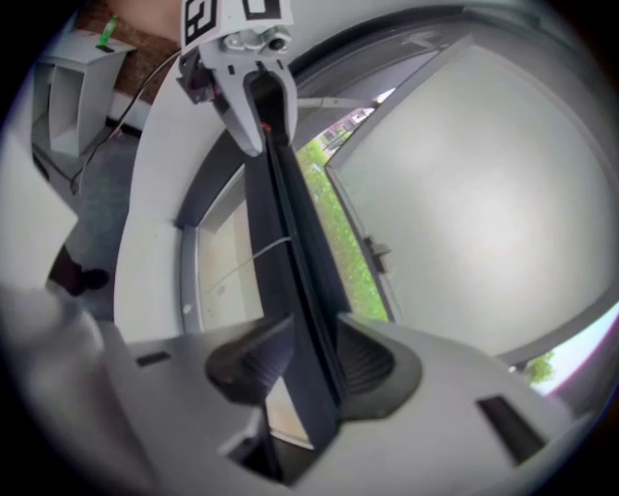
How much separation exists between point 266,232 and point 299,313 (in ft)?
0.36

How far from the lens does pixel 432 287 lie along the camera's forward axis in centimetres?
29.4

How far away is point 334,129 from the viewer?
463 millimetres

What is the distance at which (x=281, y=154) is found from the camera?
207mm

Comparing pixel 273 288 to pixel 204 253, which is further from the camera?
pixel 204 253

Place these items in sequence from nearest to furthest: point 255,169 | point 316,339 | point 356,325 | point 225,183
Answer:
point 356,325 < point 316,339 < point 255,169 < point 225,183

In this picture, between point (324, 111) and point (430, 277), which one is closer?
point (430, 277)

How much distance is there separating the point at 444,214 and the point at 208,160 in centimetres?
73.3

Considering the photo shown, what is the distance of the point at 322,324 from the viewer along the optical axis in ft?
0.42

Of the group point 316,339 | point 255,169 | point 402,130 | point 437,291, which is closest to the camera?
point 316,339

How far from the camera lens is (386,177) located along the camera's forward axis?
15.55 inches

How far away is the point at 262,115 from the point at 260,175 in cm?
9.3

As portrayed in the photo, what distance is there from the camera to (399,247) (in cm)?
36.3

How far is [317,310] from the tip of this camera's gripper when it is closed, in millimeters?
31

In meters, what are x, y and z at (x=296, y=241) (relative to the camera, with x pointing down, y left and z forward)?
(-0.003, 0.018, 0.161)

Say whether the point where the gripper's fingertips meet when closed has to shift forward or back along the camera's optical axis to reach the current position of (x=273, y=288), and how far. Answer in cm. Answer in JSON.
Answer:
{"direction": "forward", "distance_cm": 6.2}

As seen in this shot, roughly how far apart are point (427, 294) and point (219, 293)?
826 mm

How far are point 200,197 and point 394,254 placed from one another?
76.9 cm

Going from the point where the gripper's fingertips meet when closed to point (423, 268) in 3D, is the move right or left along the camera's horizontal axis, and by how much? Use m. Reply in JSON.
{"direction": "right", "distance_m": 0.289}

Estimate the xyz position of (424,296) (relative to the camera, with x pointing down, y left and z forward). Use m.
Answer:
(0.135, -0.287, 0.307)

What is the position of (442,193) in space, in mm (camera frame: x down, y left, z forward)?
(-127, -324, 279)

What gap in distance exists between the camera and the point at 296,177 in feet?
0.58

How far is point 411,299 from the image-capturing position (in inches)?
12.95

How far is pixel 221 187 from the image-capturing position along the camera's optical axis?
52.3cm

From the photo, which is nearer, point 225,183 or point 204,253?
point 225,183

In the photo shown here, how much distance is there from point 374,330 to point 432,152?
0.46 m

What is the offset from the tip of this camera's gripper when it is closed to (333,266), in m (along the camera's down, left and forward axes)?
(-0.032, -0.026, 0.025)
